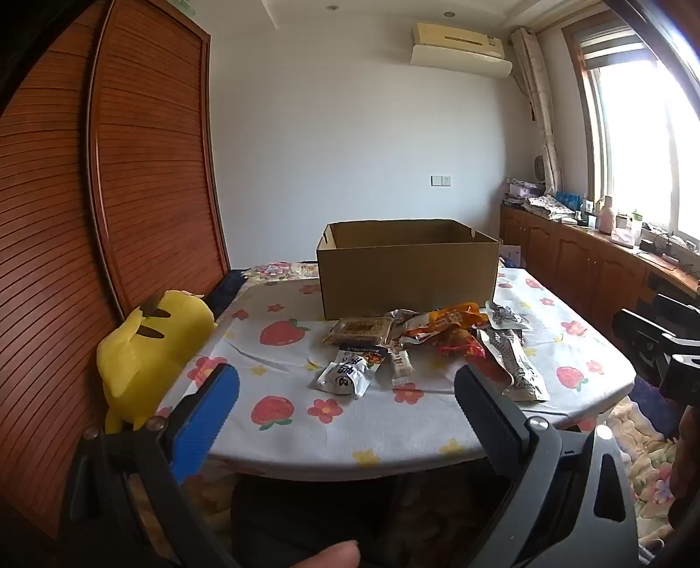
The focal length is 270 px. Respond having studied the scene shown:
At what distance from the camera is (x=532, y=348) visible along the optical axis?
1.041 feet

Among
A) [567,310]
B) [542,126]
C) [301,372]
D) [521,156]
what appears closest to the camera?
[301,372]

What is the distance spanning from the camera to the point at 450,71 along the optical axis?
1553 mm

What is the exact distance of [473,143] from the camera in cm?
181.9

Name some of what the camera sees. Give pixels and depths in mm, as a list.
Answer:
- small white packet (346,372): 295 mm
- wooden slatted wardrobe (145,175): 615 mm

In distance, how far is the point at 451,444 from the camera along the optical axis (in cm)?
20.8

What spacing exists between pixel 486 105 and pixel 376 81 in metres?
0.950

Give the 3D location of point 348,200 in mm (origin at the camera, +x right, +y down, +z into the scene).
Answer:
(-5, -712, 2050)

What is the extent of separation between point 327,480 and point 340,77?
7.606 feet

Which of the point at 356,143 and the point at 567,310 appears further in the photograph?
the point at 356,143

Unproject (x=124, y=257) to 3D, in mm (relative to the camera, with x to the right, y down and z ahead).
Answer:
(-625, -92, 557)

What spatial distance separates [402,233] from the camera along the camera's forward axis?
60.9 cm

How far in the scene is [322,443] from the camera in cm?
22.5

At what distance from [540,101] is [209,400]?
2465 millimetres

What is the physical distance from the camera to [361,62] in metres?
1.556

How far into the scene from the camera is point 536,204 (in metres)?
1.503

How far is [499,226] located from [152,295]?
248.5cm

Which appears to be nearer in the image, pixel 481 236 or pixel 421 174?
pixel 481 236
